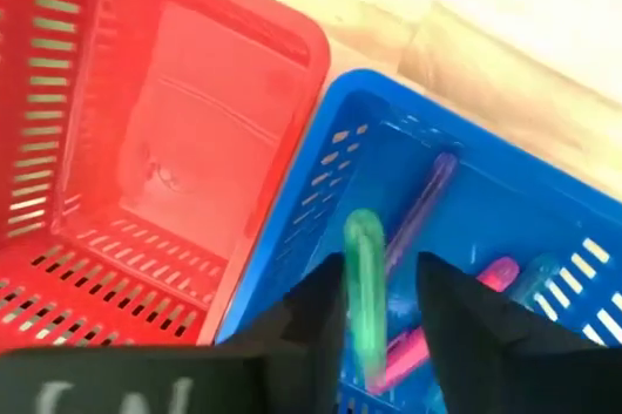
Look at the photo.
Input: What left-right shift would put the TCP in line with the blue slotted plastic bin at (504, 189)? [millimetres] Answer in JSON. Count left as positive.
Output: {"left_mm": -48}
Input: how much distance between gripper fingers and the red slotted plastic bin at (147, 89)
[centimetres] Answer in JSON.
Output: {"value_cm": 12.0}
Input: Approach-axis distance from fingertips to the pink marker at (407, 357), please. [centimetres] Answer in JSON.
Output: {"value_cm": 3.6}
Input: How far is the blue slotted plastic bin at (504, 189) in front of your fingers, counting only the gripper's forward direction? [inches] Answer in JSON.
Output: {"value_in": 1.6}
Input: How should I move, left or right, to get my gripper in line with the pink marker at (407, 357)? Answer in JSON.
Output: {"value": "right"}
